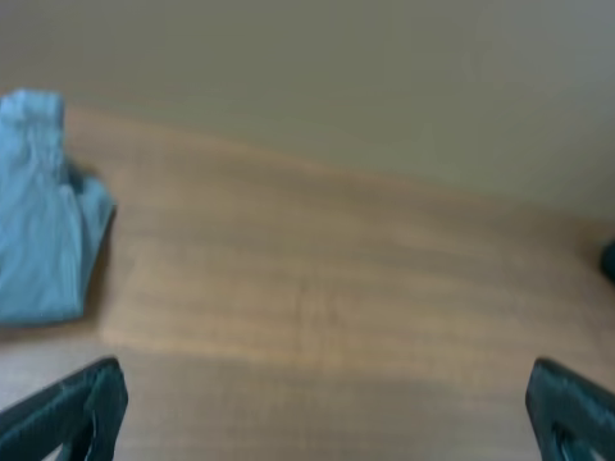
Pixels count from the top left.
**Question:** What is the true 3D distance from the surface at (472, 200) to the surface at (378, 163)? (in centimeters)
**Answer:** 17.2 cm

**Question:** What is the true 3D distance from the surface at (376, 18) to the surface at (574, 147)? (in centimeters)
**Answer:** 40.0 cm

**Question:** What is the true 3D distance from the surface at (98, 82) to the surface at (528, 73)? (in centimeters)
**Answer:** 59.9 cm

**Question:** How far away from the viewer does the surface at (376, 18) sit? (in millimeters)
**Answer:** 526 mm

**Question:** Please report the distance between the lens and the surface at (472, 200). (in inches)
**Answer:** 26.9 in

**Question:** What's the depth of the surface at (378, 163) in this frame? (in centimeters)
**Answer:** 66.8 cm

